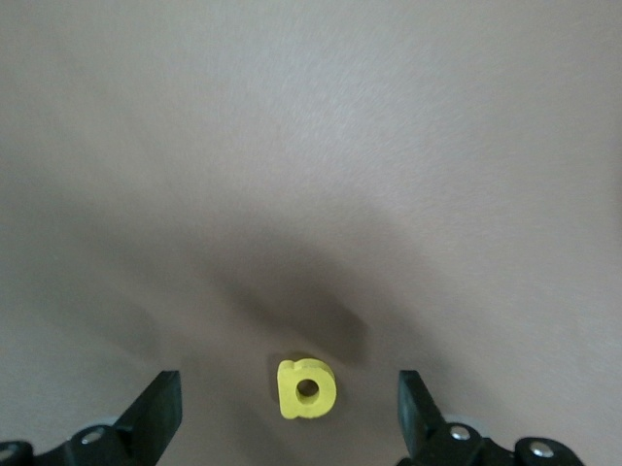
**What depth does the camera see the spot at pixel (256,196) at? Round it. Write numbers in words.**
Sixteen centimetres

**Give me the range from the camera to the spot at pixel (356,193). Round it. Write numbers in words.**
Sixteen centimetres

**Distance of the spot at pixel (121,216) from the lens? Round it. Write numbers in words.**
Sixteen centimetres

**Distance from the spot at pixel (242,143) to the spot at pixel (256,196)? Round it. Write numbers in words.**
Two centimetres

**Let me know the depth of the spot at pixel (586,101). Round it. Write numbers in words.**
Fifteen centimetres

